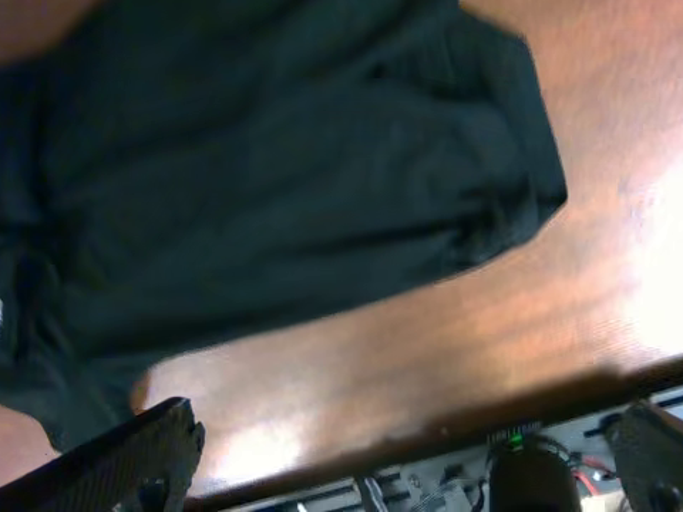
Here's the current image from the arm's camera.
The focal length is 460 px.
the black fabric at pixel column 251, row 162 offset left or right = Left 12 cm
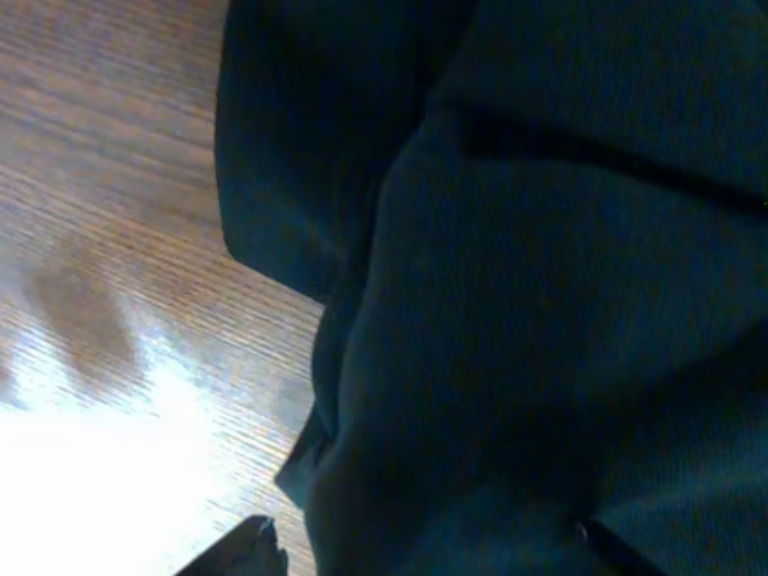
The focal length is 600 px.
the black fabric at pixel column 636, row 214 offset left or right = Right 5 cm
